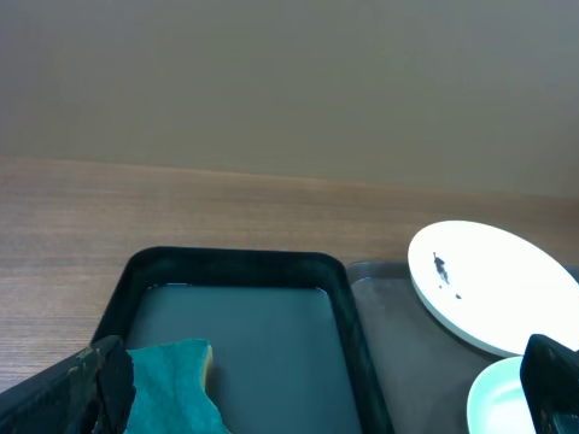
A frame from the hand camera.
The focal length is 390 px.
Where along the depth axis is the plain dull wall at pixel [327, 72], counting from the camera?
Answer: 55.0 cm
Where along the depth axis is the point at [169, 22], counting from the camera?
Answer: 50.8 cm
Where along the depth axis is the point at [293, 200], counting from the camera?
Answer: 54.9 cm
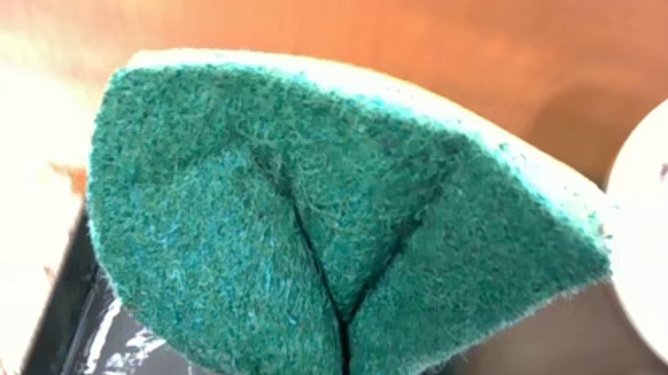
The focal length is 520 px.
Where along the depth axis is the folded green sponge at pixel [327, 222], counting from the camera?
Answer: 7.5 cm
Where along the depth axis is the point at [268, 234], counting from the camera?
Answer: 7.5 cm
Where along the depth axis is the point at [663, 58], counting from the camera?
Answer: 37.7 cm
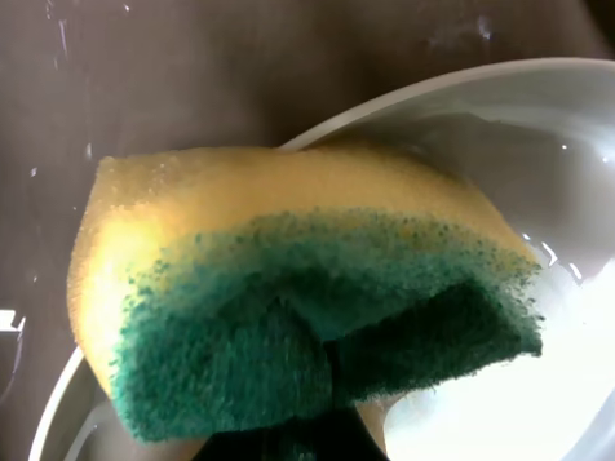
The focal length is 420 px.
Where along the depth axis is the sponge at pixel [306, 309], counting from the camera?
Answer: 6.4 cm
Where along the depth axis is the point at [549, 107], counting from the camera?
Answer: 8.5 cm
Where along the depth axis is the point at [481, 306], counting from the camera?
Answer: 6.6 cm
